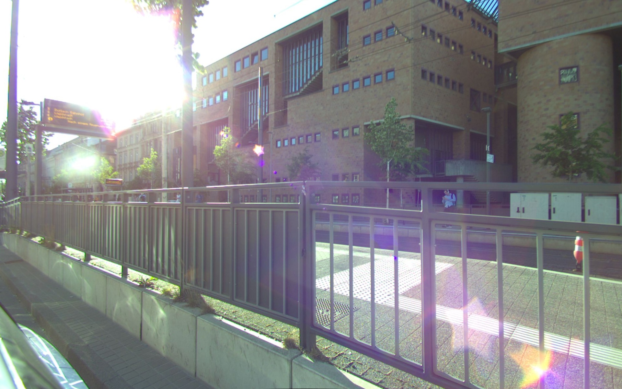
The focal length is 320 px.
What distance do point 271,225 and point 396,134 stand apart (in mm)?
7410

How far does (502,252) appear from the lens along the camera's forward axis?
855 cm

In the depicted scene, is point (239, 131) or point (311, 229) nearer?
point (311, 229)

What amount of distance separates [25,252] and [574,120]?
24.9m

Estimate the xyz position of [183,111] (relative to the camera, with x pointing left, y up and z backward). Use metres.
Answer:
(1.19, 0.78, -3.13)

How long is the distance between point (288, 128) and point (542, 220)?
28.9m

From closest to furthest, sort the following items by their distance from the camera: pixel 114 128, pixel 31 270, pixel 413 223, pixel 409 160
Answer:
pixel 31 270 → pixel 114 128 → pixel 413 223 → pixel 409 160

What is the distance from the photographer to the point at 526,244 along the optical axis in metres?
9.38

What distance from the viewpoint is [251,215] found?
21807mm

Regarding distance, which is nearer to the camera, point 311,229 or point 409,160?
point 311,229

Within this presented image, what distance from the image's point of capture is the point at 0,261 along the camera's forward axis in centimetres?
734

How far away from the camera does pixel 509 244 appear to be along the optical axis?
9.66 metres

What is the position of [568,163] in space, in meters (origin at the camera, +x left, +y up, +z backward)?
(-15.28, 1.70, -18.82)

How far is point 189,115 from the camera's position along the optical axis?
3.13m

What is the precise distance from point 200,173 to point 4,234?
41484 mm

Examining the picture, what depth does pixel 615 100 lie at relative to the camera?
23.1 m

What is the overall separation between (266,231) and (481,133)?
96.9ft

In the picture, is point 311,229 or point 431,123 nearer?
point 311,229

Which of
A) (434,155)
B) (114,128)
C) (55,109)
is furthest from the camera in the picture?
(434,155)

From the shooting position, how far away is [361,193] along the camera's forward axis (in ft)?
100

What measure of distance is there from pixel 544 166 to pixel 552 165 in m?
4.23

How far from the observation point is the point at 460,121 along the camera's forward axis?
3201 centimetres

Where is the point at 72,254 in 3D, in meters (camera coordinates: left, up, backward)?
(3.72, -0.95, -5.15)
